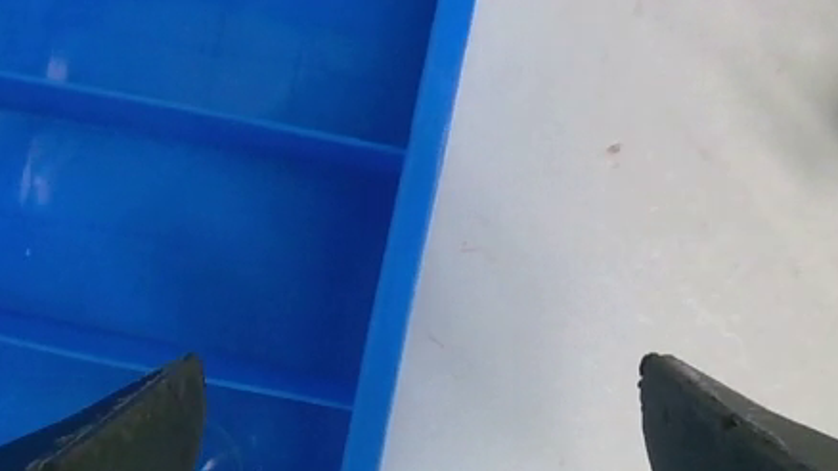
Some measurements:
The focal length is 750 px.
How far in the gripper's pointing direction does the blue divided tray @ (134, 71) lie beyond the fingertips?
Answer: 17 centimeters in the pointing direction.
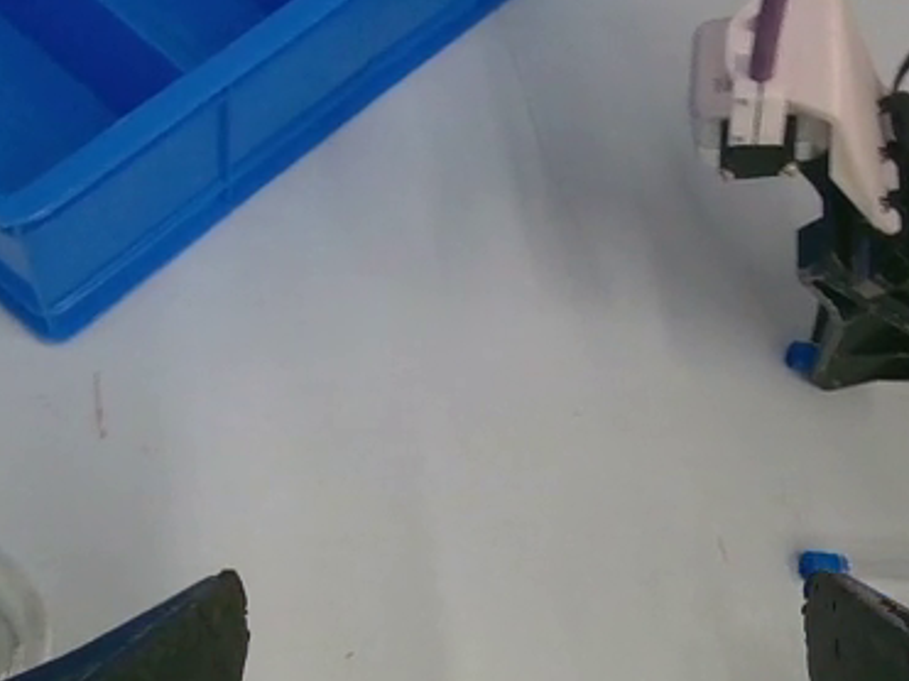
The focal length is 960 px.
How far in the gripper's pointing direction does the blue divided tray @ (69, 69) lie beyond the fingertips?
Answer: 27 centimeters in the pointing direction.
